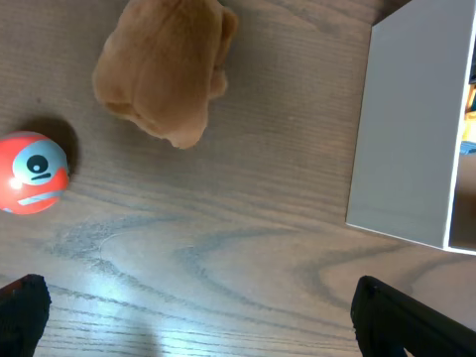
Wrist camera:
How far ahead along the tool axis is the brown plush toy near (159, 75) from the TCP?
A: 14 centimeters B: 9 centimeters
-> A
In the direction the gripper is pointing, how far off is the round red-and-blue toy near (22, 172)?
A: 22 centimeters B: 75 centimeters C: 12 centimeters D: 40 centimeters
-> C
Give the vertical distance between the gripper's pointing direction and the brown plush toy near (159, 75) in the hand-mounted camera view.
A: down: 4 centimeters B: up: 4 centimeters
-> B
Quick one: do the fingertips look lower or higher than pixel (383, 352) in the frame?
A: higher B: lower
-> A
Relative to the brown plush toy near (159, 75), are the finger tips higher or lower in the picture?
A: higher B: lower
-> B
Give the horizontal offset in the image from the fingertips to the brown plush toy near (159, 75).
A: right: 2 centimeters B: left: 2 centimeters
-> B
